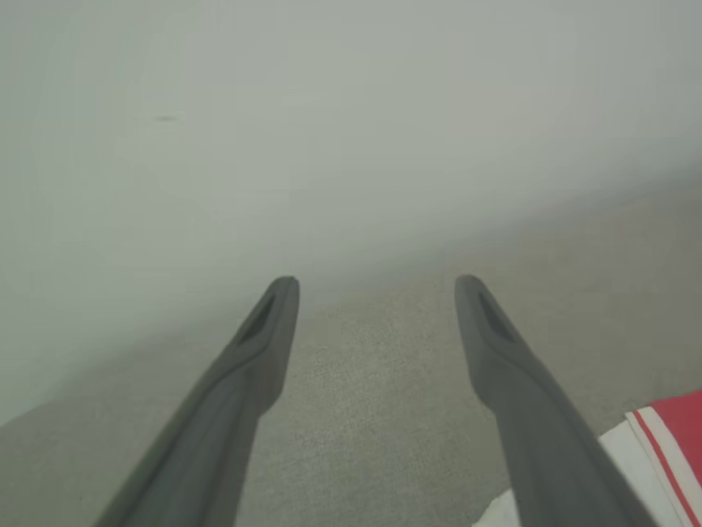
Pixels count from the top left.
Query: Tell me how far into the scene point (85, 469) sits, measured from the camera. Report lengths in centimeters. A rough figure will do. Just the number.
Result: 30
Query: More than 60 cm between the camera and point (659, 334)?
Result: no
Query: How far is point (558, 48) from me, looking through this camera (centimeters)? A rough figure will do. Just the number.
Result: 39
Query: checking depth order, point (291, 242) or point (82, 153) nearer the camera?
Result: point (82, 153)
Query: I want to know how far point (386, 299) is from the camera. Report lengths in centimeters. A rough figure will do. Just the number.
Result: 38
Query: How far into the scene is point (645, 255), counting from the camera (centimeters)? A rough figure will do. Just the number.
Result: 34
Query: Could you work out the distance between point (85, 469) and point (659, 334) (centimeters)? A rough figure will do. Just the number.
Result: 44
